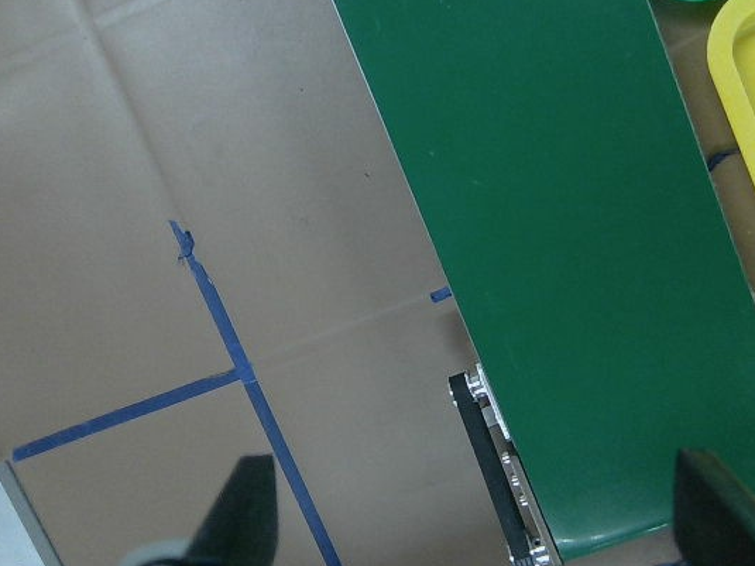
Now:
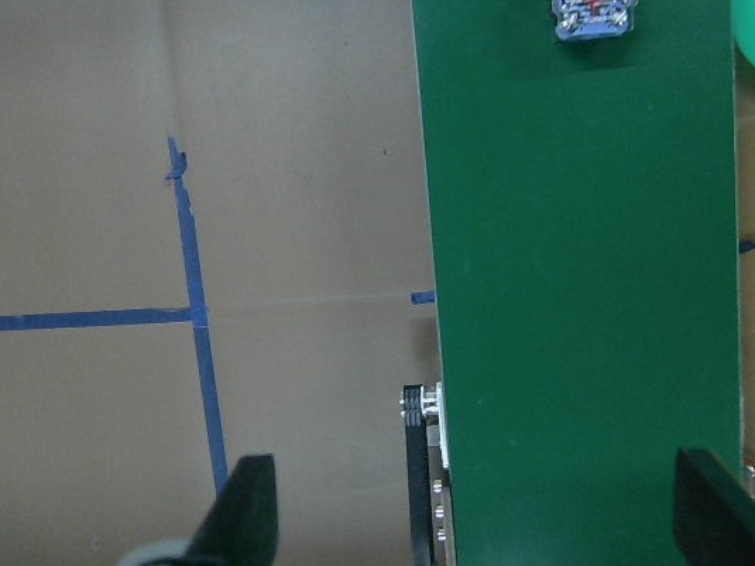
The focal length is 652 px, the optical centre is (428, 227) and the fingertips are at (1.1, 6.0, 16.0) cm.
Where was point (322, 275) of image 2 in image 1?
[345, 302]
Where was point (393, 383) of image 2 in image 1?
[437, 379]
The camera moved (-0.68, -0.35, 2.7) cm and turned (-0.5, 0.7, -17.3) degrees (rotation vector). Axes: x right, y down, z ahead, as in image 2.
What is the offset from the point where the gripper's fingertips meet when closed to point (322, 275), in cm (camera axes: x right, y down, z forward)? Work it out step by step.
Match in image 1: (345, 302)
Lens distortion: small
Without the rotation = (345, 302) rotated by (0.5, -0.7, 17.3) degrees = (319, 267)
Parallax in y = 267 - 275 = -8 px, too small to triangulate
Depth ~ 40.8 cm
Right of the camera = (x - centre x) * depth / focal length = (322 - 428) * 40.8 / 652 = -6.6 cm
Down from the camera = (y - centre y) * depth / focal length = (275 - 227) * 40.8 / 652 = 3.0 cm
From the fingertips = (right, down, depth) - fingertips = (-6.6, 3.0, 40.8) - (1.1, 6.0, 16.0) = (-7.7, -3.0, 24.8) cm
If I closed now, would that point be between the fingertips? no
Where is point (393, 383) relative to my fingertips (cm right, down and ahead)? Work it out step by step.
Match in image 1: (437, 379)
Lens distortion: small
Without the rotation = (437, 379) rotated by (0.5, -0.7, 17.3) degrees = (384, 368)
Parallax in y = 368 - 383 = -15 px
Pixels from centre = 368 - 227 = 141 px
Depth = (focal length * move down - pixels from centre * move ahead) / parallax = (652 * (-0.35) - 141 * 2.7) / (-15) = (-228.2 - 380.7) / (-15) = -608.9 / (-15) = 40.6 cm
Right of the camera = (x - centre x) * depth / focal length = (393 - 428) * 40.6 / 652 = -2.2 cm
Down from the camera = (y - centre y) * depth / focal length = (383 - 227) * 40.6 / 652 = 9.7 cm
From the fingertips = (right, down, depth) - fingertips = (-2.2, 9.7, 40.6) - (1.1, 6.0, 16.0) = (-3.3, 3.7, 24.6) cm
If I closed now, would that point be between the fingertips? no
